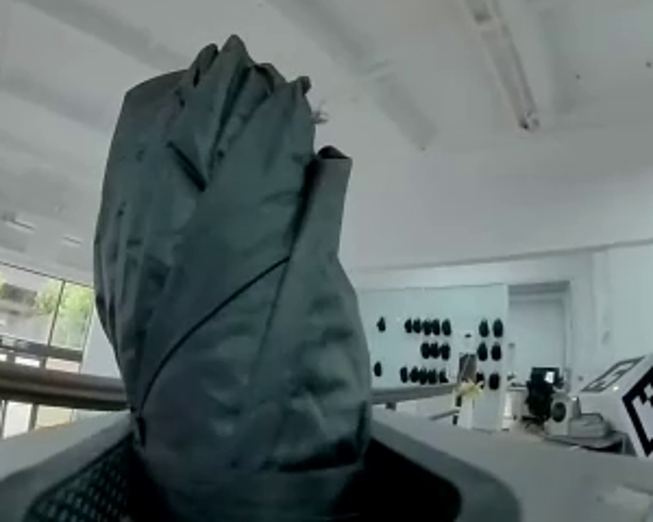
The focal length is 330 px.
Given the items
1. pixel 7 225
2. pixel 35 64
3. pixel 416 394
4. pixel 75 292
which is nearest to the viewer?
pixel 416 394

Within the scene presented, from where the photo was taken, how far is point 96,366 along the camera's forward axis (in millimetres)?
5639

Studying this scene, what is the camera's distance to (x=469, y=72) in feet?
9.28

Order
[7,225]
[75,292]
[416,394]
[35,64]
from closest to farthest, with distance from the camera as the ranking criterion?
[416,394] < [35,64] < [7,225] < [75,292]

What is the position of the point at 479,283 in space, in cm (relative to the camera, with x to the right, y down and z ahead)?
(234.7, 34.9, 504.7)

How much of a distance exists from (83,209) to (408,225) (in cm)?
584.0

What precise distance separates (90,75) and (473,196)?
4.38 m

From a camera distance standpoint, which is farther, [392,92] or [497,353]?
[497,353]

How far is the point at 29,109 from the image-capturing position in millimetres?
2841

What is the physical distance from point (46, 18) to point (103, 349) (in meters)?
6.18

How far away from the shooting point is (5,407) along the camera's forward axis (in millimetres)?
4530

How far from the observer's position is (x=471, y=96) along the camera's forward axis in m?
3.12

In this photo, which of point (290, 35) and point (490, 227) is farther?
point (490, 227)

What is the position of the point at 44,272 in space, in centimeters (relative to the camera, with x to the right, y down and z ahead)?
(-581.2, 30.2, 521.4)

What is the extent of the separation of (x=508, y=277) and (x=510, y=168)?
197.2 cm

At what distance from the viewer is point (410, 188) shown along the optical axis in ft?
12.79

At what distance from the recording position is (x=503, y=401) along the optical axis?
172.95 inches

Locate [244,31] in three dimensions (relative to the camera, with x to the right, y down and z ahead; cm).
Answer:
(-63.4, -209.1, 253.4)

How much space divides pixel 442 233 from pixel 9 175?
21.787ft

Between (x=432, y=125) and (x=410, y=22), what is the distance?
4.500 ft

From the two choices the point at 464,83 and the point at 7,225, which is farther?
the point at 7,225

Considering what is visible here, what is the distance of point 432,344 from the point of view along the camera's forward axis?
5.15m

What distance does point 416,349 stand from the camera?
5.25 m
